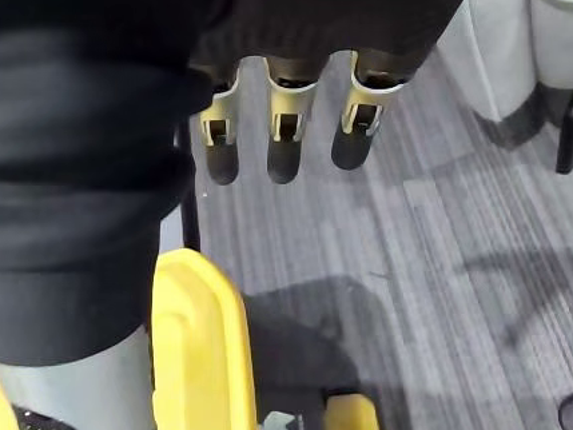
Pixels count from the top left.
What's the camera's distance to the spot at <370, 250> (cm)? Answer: roughly 70.3 cm
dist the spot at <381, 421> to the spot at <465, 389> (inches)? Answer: roughly 4.8 in
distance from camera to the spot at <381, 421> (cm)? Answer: roughly 58.0 cm
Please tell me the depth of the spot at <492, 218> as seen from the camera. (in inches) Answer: roughly 25.6 in
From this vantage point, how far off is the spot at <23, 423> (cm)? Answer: roughly 6.0 cm
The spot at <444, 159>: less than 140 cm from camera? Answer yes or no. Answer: yes
